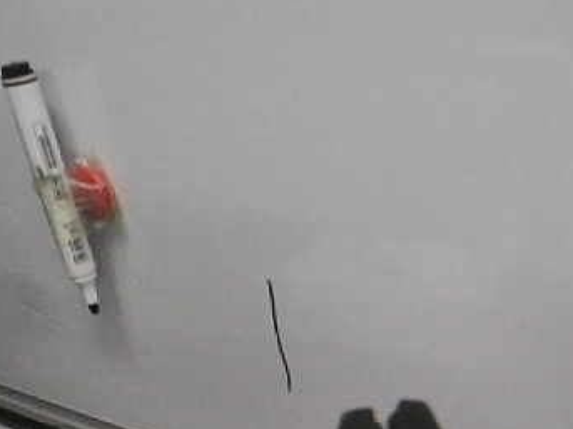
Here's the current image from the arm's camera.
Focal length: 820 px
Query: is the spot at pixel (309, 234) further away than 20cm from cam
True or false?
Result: True
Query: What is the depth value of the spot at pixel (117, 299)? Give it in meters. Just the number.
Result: 0.469
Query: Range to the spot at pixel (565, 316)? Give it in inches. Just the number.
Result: 12.1
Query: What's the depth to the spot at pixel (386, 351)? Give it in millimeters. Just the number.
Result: 368
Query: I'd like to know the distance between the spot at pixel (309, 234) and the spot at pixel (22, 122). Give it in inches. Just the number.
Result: 5.8
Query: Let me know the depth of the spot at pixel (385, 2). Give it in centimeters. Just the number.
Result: 29.8
